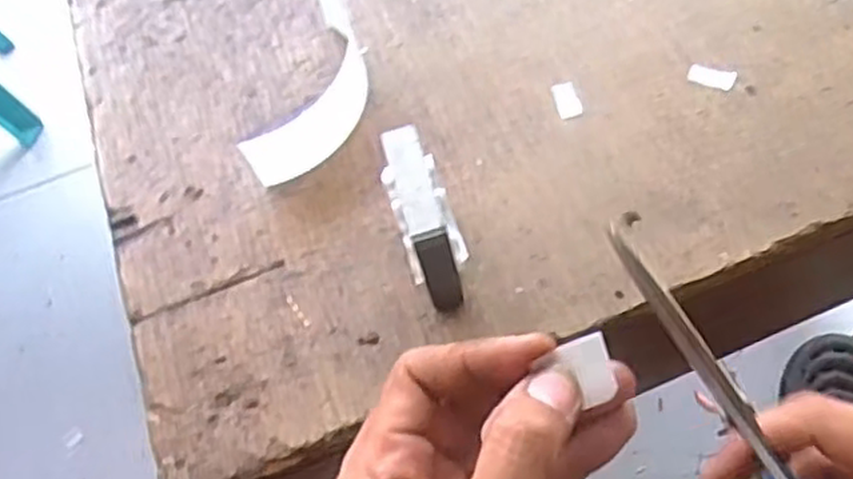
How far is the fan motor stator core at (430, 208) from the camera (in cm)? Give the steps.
Opposite edges: (395, 128), (456, 310)
Actual span ≈ 8.2 cm
Span in pixels = √((456 - 395)² + (310 - 128)²) = 192 px
Focal length ≈ 790 px
Distance = focal length · actual span / span in pixels = 790 · 8.2 / 192 = 33.7 cm
